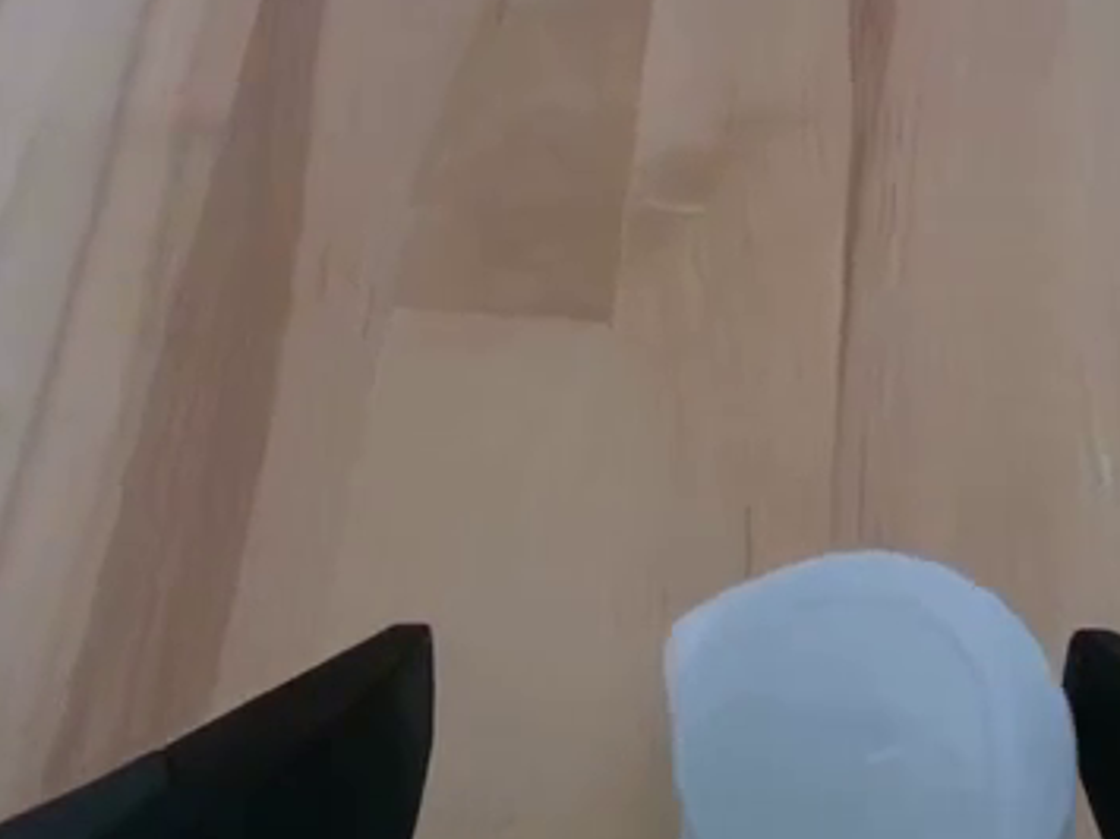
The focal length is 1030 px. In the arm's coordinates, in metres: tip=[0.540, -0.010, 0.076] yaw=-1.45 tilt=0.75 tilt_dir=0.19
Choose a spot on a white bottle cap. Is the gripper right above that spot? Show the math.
White bottle cap: at (872, 758)
Spot straight below the gripper: (773, 686)
Error right in the picture ≈ 0.009 m
Error up in the picture ≈ -0.010 m
Picture right, in the arm's axes = (cos(yaw), sin(yaw)) = (cos(-1.45), sin(-1.45)) = (0.121, -0.993)
Picture up, in the arm's axes = (-sin(yaw), cos(yaw)) = (0.993, 0.121)
Move = error right × picture right + error up × picture up = 0.009 × (0.121, -0.993) + (-0.010) × (0.993, 0.121) = (-0.009, -0.010) m
Goal = tip + move = (0.540, -0.010) + (-0.009, -0.010) = (0.531, -0.020) m
Distance to move = √((-0.009)² + (-0.010)²) = 0.013 m
Lined up (within 0.02 m)? 0.013 < 0.02, so yes
